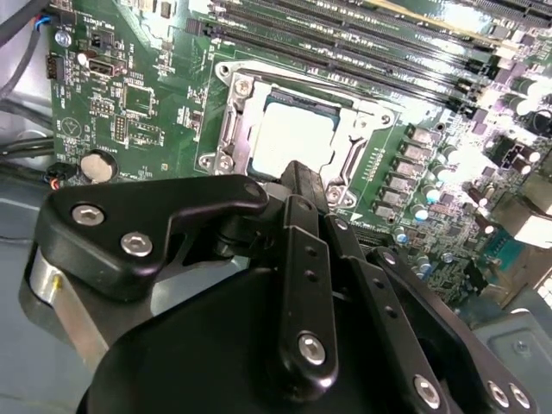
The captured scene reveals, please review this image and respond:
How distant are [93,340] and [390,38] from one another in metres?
0.18

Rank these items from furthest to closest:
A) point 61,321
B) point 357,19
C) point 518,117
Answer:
point 518,117, point 357,19, point 61,321

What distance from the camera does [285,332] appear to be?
2.47 inches

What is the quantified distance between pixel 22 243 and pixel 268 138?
15.9cm

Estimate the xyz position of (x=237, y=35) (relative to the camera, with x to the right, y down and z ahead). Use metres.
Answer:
(-0.019, -0.087, 0.175)

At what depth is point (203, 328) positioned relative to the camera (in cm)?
6.5

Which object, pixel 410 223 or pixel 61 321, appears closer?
pixel 61 321

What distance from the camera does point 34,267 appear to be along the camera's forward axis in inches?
2.92

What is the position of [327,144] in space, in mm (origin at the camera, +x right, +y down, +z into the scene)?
(30, -35, 196)

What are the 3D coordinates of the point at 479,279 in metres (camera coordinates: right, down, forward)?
(0.137, 0.050, 0.226)

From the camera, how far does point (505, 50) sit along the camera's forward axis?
161 mm

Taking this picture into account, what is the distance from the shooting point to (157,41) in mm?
181

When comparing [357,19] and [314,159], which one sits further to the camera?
[314,159]

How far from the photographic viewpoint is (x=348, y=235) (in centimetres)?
11.9

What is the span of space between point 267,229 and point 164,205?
3.6 cm

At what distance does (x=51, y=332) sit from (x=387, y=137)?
0.18 m

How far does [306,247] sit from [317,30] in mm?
128

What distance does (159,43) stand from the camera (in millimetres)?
181

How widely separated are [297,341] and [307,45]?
156 mm

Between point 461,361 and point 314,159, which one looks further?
point 314,159

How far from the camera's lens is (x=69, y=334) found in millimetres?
71

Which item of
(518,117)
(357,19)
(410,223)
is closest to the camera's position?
(357,19)

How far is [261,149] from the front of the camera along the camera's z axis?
0.654 feet
